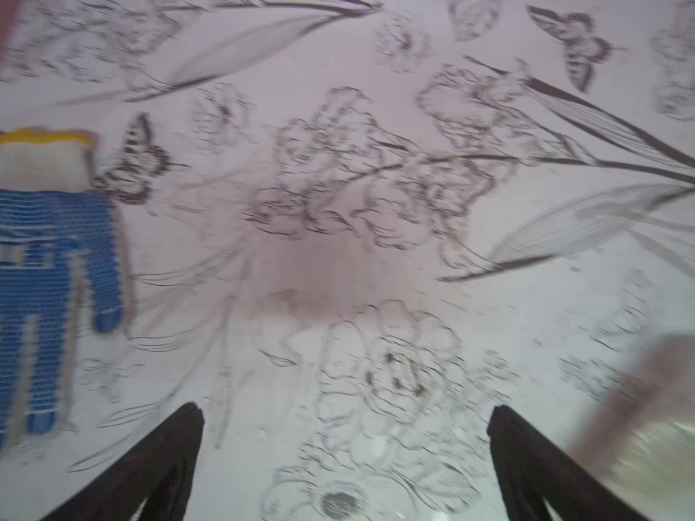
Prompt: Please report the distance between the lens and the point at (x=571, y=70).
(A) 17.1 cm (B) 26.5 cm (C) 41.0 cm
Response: (B) 26.5 cm

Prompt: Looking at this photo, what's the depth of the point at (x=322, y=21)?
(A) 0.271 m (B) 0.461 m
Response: (A) 0.271 m

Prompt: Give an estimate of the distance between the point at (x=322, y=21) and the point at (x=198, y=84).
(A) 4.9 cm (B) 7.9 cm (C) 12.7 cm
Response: (C) 12.7 cm

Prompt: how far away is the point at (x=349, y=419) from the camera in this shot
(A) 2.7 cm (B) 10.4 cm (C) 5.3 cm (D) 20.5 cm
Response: (D) 20.5 cm

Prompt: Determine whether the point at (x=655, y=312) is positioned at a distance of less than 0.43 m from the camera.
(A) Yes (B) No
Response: (A) Yes

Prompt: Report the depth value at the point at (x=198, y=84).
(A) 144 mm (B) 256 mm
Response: (B) 256 mm

